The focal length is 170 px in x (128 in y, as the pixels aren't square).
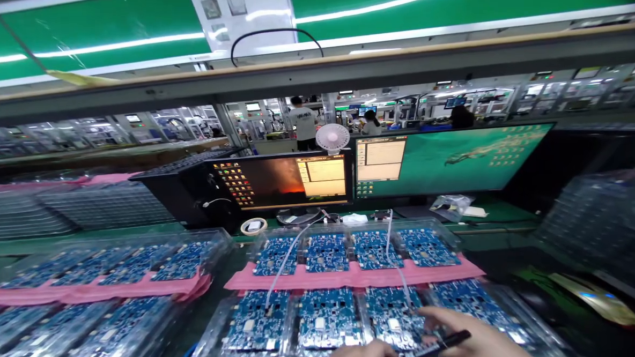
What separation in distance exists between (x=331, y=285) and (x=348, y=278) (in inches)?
1.75

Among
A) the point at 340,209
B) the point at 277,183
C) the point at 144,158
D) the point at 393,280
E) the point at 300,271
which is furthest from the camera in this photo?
the point at 144,158

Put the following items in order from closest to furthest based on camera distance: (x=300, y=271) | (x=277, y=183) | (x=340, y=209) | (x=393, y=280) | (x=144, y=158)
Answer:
(x=393, y=280), (x=300, y=271), (x=277, y=183), (x=340, y=209), (x=144, y=158)

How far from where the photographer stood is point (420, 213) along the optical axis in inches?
24.76

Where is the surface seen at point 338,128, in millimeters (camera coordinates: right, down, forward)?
(59, -181, 471)

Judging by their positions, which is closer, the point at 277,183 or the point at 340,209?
the point at 277,183

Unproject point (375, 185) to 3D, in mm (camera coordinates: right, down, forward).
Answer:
(210, 35, 600)

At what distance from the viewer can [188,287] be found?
39.2cm

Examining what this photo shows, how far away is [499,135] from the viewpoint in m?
0.477

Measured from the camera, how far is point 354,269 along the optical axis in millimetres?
404

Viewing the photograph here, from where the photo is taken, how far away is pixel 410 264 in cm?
40.3

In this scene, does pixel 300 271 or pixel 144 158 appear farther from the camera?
pixel 144 158

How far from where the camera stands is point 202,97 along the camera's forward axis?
728 mm

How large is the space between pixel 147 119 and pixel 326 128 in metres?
4.996

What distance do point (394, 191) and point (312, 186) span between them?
0.998ft

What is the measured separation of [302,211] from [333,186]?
0.230 meters

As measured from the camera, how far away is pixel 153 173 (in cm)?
48.2

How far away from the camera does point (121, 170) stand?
1115mm

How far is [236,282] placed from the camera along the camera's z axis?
0.403 m

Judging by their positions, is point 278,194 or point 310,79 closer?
point 310,79

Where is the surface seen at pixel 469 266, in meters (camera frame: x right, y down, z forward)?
(0.356, 0.273, 0.374)

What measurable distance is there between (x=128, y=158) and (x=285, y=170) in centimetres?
116.2

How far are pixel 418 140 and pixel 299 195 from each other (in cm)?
45.3
